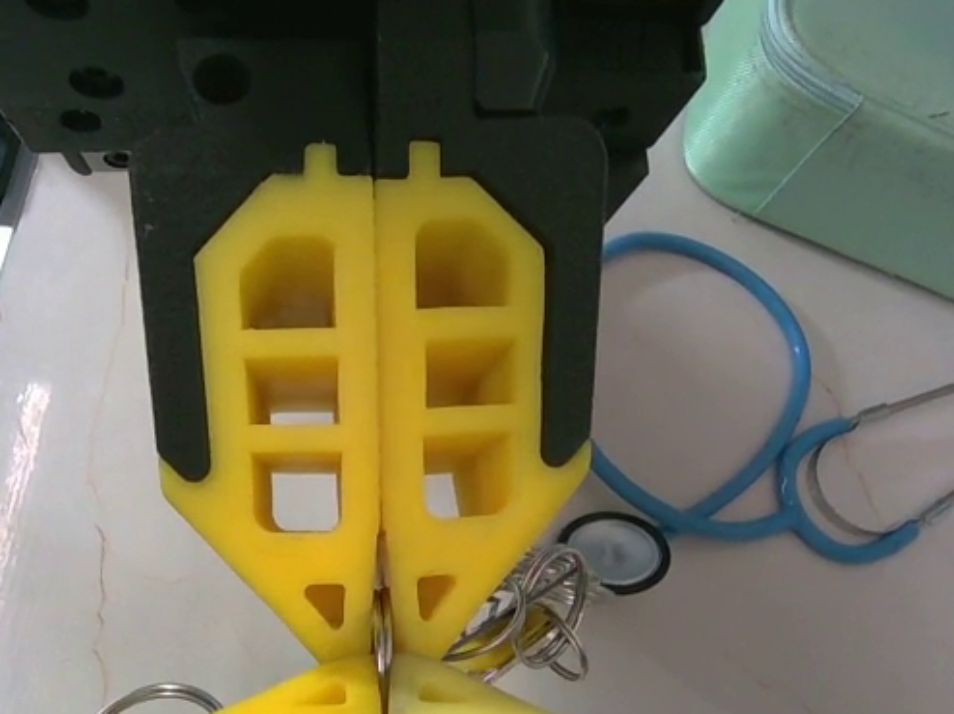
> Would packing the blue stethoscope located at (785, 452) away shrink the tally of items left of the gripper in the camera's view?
No.
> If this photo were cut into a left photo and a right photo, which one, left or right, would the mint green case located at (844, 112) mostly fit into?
Right.
